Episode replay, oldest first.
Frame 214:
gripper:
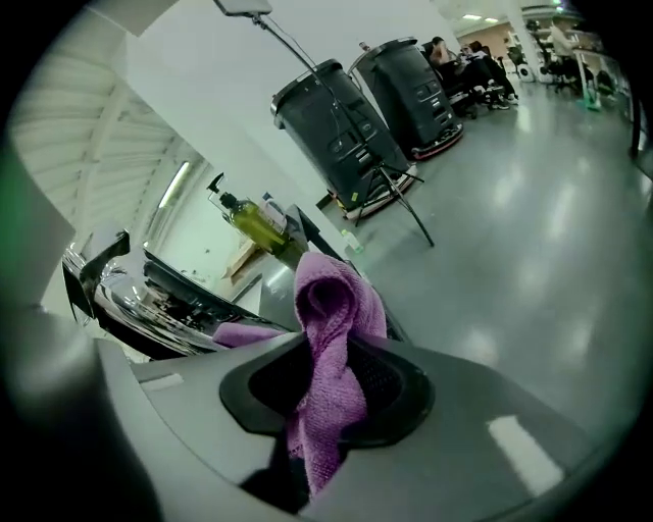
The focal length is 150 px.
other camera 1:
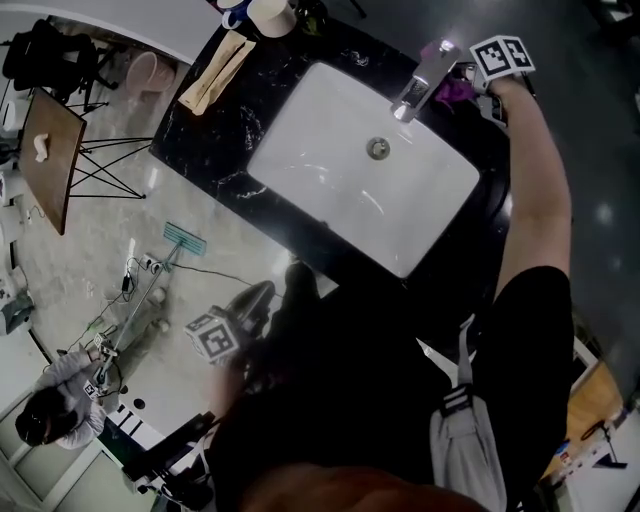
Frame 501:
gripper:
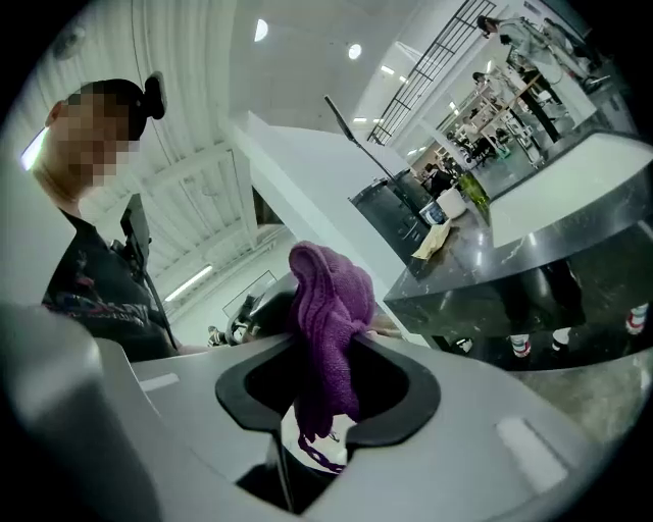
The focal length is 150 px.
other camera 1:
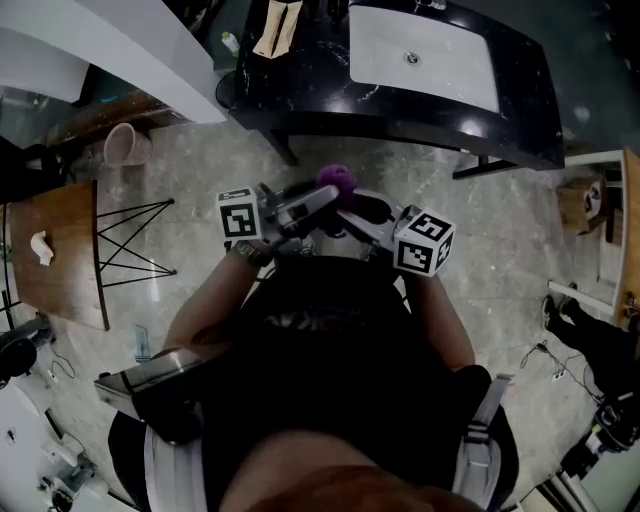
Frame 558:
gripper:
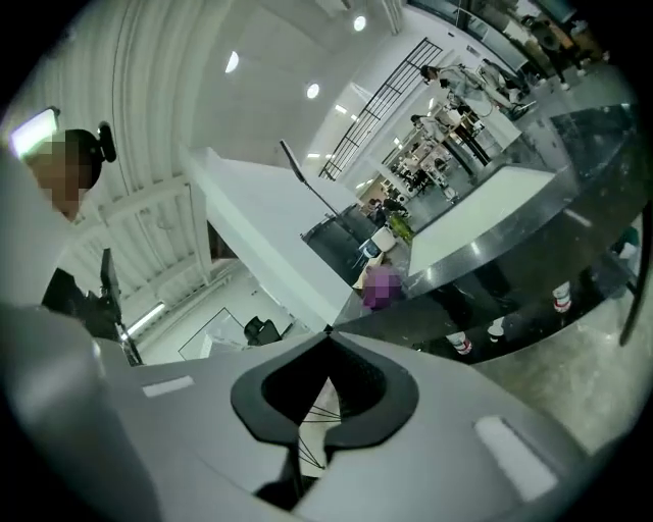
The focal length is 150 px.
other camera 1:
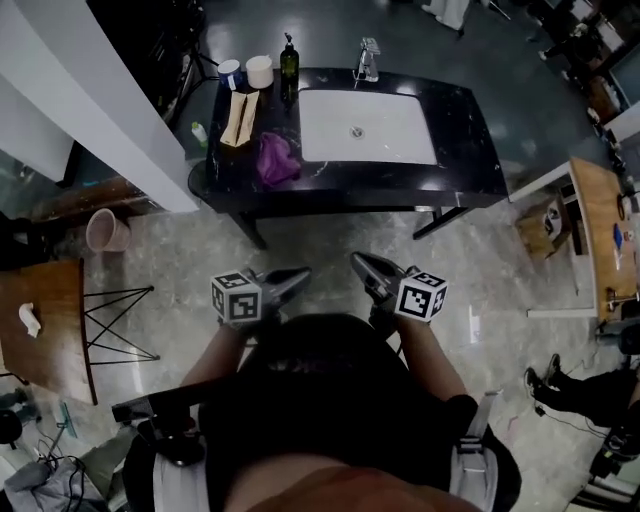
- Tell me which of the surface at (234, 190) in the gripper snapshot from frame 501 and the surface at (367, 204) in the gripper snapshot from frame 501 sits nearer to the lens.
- The surface at (367, 204) in the gripper snapshot from frame 501 is the nearer one.
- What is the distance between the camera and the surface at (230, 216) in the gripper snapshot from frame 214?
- Around 10.0in.
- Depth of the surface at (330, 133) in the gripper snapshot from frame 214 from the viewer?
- Somewhere near 31.0in.
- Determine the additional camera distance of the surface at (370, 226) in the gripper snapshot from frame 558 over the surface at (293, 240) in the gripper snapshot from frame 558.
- by 45.7in
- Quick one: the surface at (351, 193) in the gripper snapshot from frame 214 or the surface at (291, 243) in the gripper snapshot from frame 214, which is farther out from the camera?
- The surface at (351, 193) in the gripper snapshot from frame 214 is farther.
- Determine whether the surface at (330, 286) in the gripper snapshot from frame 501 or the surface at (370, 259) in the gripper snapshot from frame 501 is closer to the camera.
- Looks like the surface at (330, 286) in the gripper snapshot from frame 501.
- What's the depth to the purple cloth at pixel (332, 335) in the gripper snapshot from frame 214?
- The purple cloth at pixel (332, 335) in the gripper snapshot from frame 214 sits about 3.8in away.
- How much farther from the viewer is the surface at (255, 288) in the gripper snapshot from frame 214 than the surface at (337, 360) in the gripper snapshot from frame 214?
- About 8.9in further away.
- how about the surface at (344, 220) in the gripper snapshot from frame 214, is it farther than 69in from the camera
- nope
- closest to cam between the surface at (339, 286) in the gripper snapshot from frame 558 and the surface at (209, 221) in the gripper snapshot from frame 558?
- The surface at (339, 286) in the gripper snapshot from frame 558 is closer.
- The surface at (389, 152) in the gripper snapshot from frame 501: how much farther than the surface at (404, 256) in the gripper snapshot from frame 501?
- By about 88.8in.
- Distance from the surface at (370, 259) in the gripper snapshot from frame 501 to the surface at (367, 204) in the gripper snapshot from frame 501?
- I'd say 24.5in.
